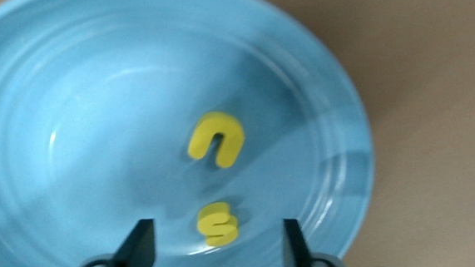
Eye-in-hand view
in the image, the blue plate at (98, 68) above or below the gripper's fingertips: above
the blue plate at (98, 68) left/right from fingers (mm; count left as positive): +51
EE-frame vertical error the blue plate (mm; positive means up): +83
